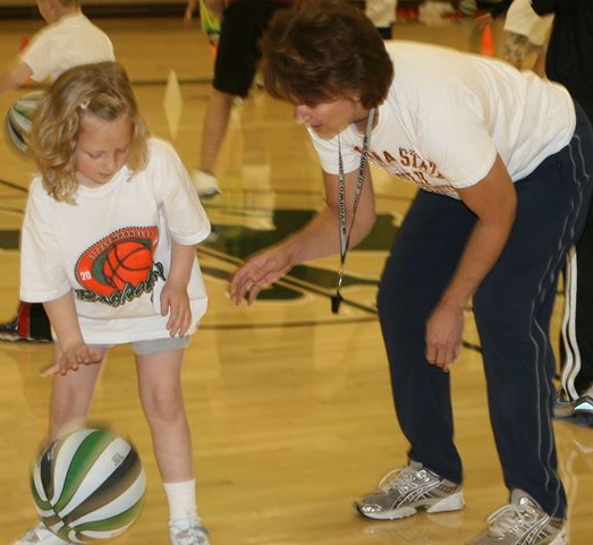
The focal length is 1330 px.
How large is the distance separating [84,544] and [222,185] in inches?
204

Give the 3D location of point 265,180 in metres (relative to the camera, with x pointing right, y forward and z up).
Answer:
(-0.20, 8.45, 0.59)

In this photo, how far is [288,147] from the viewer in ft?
31.8

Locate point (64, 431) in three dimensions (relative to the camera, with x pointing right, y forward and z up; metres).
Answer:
(-0.58, 3.29, -0.39)

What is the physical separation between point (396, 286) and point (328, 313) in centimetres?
217

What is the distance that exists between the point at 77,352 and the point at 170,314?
266 millimetres

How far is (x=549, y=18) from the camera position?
28.9 feet

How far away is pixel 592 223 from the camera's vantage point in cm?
435

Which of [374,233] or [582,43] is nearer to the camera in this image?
[582,43]

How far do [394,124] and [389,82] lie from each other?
0.13 metres

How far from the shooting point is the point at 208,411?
4.37 meters

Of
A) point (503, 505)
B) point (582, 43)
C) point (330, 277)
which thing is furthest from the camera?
point (330, 277)

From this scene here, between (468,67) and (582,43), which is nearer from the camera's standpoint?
(468,67)

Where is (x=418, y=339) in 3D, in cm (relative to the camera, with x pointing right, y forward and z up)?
(32, 343, -17)

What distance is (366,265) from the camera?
6318 millimetres

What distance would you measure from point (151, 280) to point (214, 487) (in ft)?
2.60

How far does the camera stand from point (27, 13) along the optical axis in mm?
19011

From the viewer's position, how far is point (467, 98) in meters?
3.00

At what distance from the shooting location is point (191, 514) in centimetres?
329

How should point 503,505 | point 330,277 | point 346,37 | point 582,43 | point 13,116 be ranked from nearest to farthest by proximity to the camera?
point 346,37 < point 503,505 < point 582,43 < point 13,116 < point 330,277

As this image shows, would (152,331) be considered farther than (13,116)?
No

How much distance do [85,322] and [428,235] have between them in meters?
0.89

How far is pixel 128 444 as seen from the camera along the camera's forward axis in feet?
10.5
